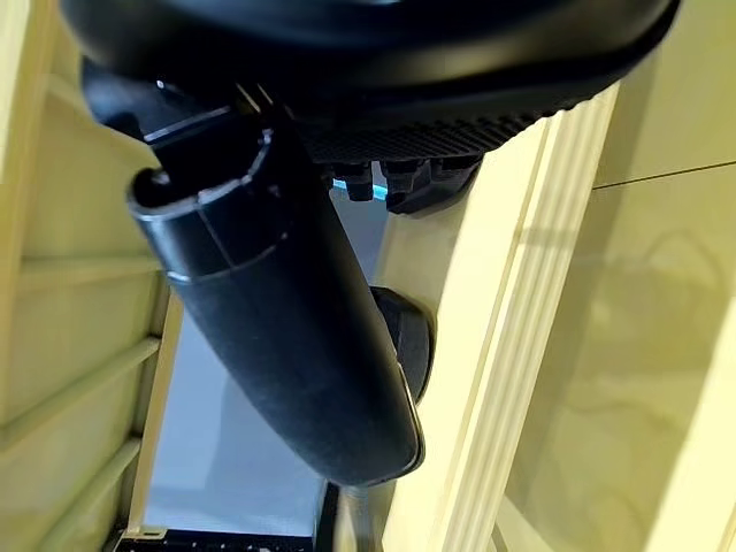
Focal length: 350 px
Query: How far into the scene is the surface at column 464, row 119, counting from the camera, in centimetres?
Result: 6.1 centimetres.
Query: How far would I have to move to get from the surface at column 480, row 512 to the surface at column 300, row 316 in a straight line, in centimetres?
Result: 30.5 centimetres.
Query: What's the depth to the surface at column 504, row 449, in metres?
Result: 0.286 metres.
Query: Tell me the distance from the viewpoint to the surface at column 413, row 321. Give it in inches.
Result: 15.4 inches.
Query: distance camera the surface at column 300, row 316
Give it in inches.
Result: 2.6 inches.
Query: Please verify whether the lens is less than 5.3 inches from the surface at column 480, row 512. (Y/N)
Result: N.
